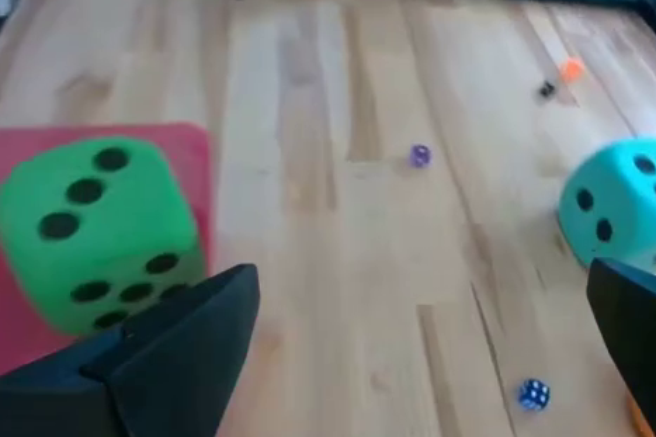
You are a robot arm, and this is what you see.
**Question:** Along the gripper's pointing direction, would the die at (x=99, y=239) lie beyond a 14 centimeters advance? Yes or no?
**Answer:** No

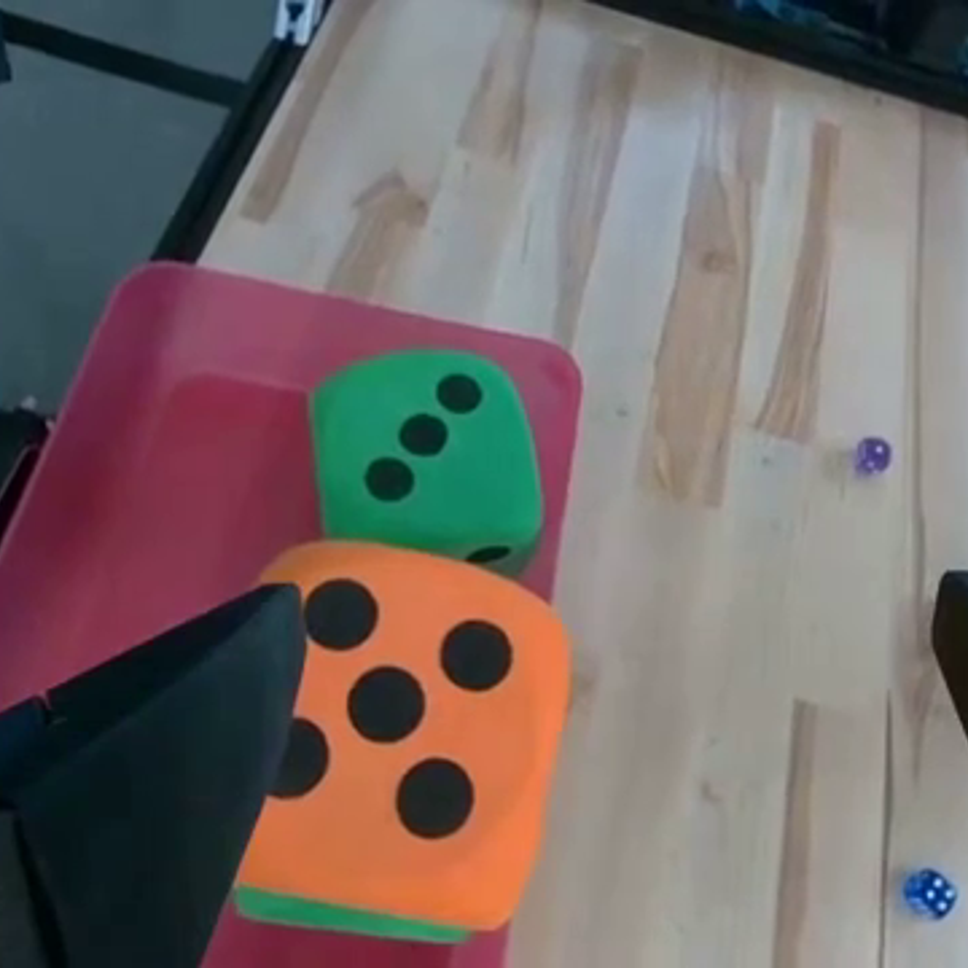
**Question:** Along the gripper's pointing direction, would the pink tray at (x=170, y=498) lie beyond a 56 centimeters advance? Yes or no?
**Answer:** No

